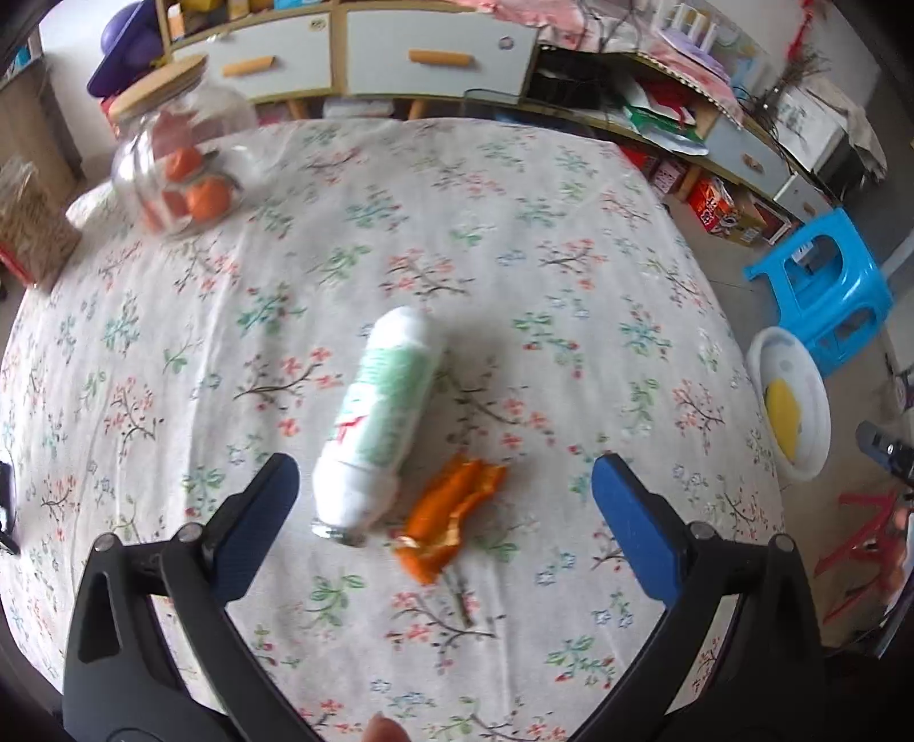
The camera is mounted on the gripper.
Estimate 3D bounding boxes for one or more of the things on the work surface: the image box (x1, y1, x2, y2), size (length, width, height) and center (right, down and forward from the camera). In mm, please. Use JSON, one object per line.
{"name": "orange candy wrapper", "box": [395, 454, 507, 584], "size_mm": [65, 28, 21], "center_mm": [-5, 66, 154]}

